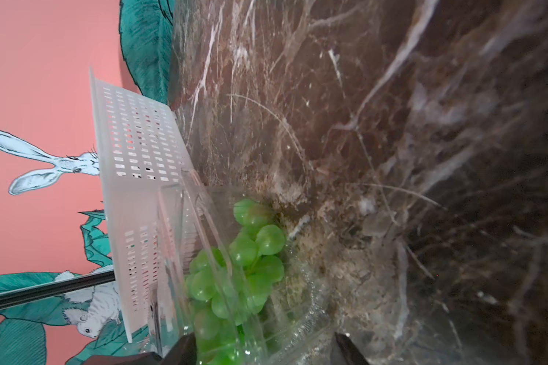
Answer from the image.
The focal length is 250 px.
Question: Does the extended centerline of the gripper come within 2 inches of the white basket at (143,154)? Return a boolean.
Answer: false

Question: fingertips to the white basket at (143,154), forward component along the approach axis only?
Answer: 21.1 centimetres

